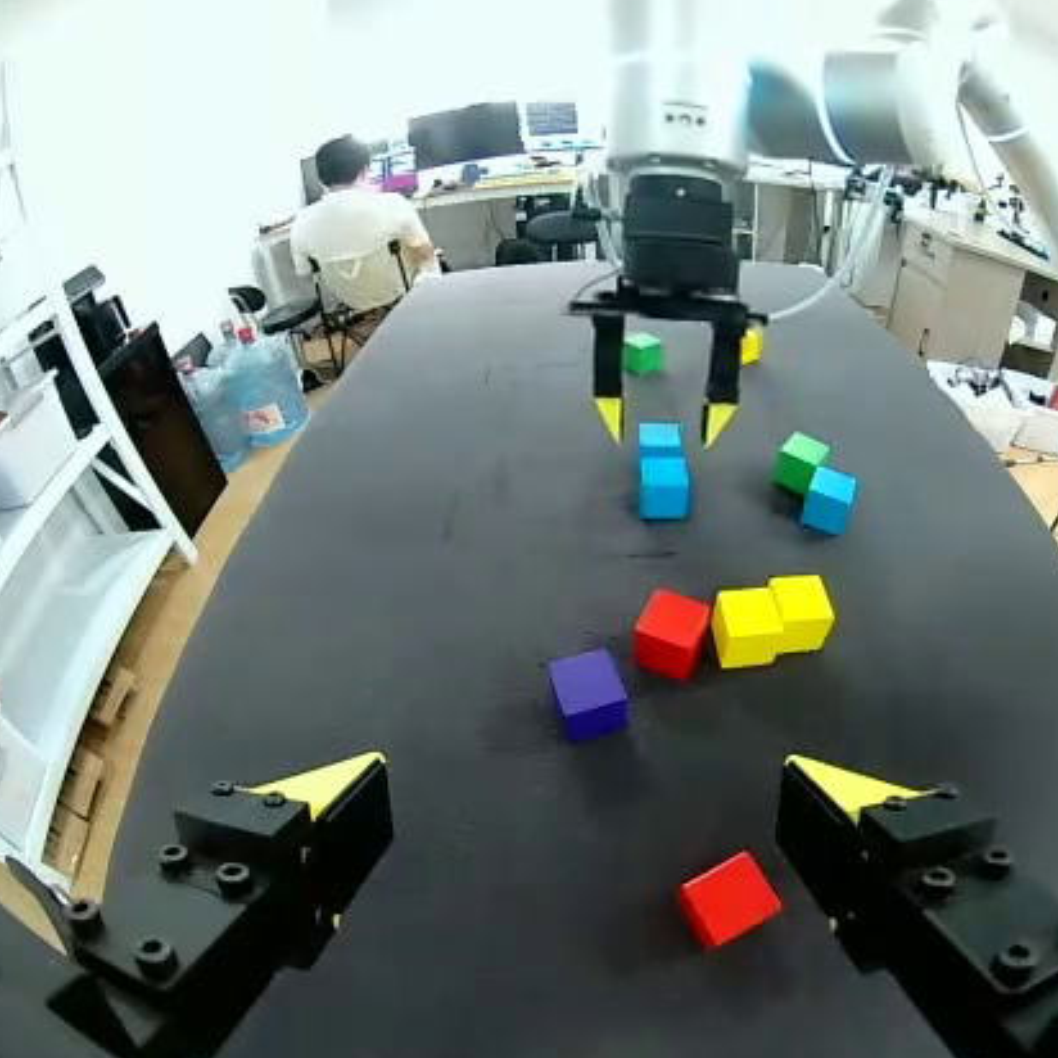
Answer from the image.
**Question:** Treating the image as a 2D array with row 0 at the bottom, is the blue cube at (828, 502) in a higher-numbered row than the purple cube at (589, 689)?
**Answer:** Yes.

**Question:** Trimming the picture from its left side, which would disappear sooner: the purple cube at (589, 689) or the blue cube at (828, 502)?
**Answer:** The purple cube.

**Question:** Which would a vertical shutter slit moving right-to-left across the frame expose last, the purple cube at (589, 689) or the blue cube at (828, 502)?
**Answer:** The purple cube.

